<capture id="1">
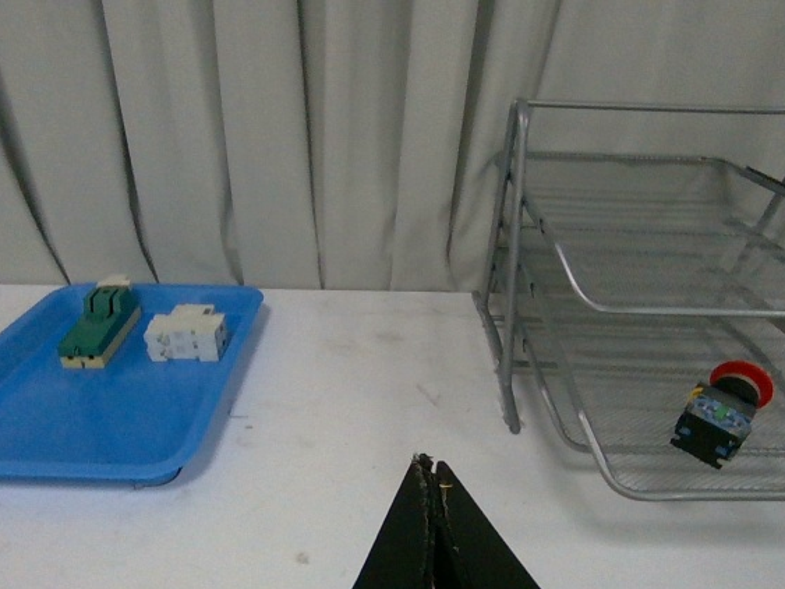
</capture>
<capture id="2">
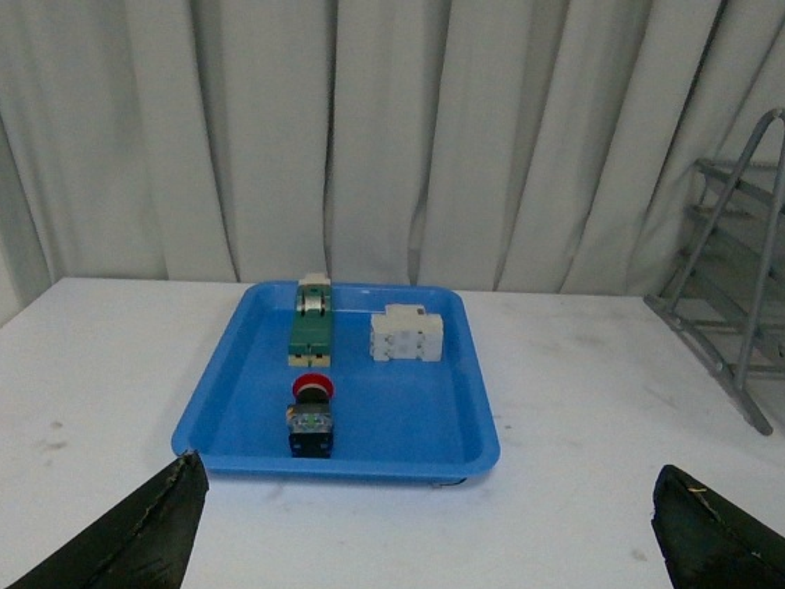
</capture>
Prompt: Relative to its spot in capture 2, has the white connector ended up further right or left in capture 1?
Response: left

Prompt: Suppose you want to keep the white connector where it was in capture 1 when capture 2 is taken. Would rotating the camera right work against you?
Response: no

